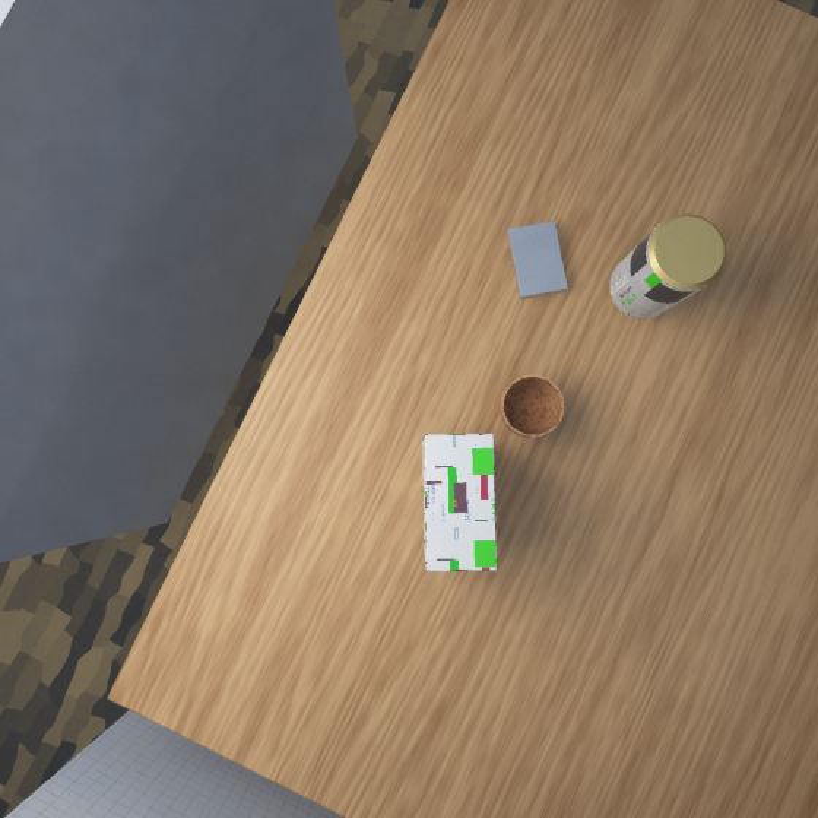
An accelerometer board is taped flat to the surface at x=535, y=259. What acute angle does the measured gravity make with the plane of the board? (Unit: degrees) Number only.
90
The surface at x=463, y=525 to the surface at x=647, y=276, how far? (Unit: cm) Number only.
27
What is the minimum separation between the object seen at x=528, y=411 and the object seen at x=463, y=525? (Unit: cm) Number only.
3
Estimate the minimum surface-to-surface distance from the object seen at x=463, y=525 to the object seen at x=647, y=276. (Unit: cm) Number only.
19
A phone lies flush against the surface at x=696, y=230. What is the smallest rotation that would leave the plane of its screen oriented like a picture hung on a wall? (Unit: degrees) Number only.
90
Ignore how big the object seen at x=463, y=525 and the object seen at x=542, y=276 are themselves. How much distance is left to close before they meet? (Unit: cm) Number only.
15
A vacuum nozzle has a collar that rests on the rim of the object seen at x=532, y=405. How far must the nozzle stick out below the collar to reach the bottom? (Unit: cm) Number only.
4
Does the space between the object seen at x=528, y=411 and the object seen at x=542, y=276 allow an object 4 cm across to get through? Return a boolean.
true
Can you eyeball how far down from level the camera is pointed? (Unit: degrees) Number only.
85
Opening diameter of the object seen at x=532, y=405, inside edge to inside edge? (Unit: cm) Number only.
5
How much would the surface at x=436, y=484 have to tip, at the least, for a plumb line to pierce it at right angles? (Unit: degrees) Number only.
0
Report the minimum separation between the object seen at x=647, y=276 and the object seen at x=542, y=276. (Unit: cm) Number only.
4
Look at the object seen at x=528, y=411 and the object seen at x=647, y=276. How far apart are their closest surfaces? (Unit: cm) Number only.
11
